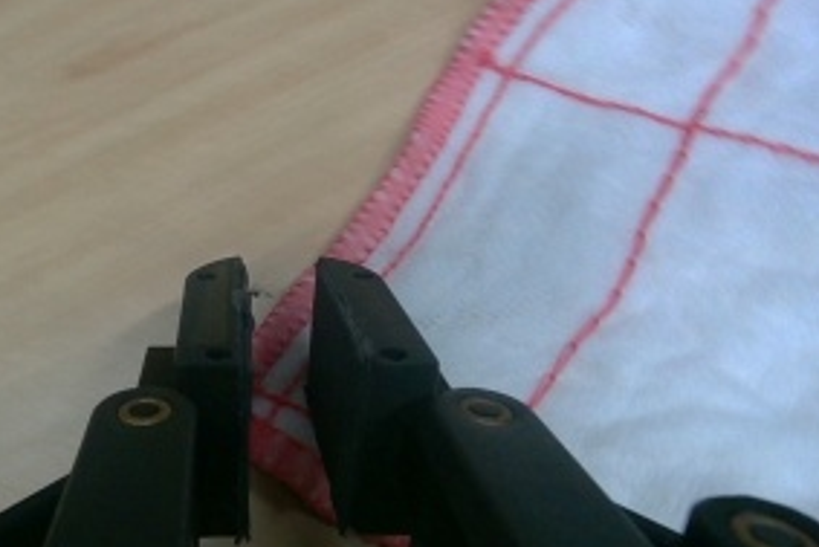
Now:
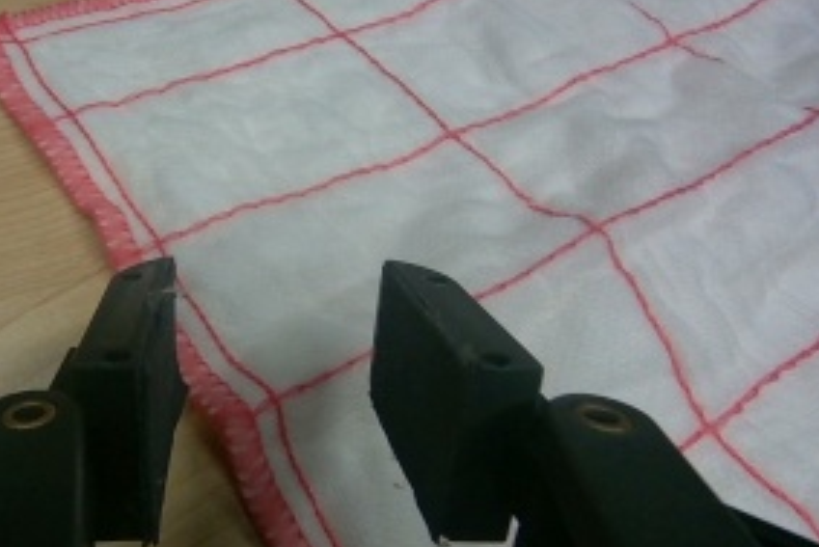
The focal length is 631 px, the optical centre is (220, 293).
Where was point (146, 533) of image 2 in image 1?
on the gripper
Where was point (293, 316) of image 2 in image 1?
hidden
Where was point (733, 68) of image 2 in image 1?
out of view
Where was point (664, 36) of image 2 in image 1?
out of view
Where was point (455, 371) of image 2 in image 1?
on the gripper
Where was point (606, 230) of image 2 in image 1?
out of view
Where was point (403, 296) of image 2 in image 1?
on the gripper
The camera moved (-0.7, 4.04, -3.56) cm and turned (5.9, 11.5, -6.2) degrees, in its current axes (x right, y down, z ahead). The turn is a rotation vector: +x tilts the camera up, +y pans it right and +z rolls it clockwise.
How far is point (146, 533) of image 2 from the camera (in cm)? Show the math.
Match in image 1: it moves with the camera, so can't triangulate
Depth ~ 8.0 cm
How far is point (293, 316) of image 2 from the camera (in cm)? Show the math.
Match in image 1: hidden, so can't triangulate
Depth ~ 13.5 cm
